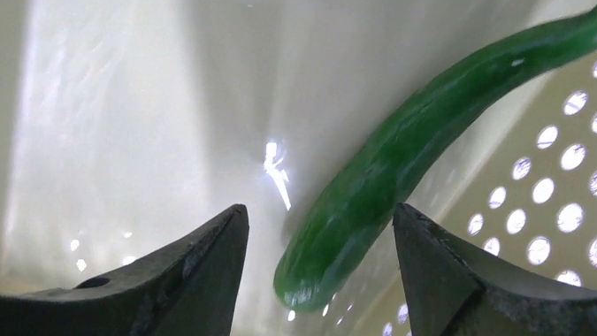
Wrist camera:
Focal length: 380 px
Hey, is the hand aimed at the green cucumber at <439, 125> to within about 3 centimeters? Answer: no
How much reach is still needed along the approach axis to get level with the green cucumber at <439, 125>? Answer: approx. 2 centimeters
